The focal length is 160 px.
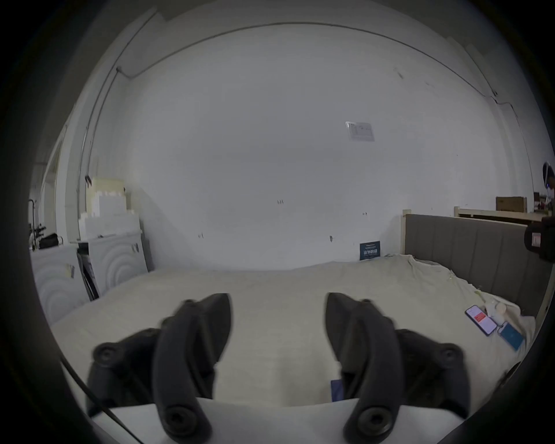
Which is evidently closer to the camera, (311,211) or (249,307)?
(249,307)

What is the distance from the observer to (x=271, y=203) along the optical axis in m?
1.135

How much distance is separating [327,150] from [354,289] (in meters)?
0.924

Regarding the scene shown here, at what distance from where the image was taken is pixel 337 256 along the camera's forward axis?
3.698ft

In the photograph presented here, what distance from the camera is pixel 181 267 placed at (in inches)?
45.53

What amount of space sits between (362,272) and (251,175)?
0.971 metres

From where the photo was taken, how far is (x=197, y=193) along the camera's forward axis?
46.06 inches

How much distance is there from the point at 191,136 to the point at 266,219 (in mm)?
962

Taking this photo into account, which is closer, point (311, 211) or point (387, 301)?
point (387, 301)

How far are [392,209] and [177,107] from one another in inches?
82.80

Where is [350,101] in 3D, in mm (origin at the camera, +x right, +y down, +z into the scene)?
(590, -986, 1011)

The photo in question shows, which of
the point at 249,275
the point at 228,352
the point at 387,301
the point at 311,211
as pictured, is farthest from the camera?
the point at 311,211

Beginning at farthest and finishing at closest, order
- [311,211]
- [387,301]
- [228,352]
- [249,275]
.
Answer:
[311,211] → [249,275] → [387,301] → [228,352]

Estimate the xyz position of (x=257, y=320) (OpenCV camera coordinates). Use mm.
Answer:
(-75, 366, 541)

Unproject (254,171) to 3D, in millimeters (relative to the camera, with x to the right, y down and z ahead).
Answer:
(-170, -362, 1125)

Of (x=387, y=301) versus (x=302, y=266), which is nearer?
(x=387, y=301)

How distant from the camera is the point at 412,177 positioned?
102.6 centimetres

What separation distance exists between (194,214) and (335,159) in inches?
45.08

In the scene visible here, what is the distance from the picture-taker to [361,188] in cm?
107.7

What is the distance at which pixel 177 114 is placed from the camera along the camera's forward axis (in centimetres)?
112.6

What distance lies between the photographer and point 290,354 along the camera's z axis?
1.193 ft

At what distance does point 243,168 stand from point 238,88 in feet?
2.534

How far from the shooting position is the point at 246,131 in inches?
43.37
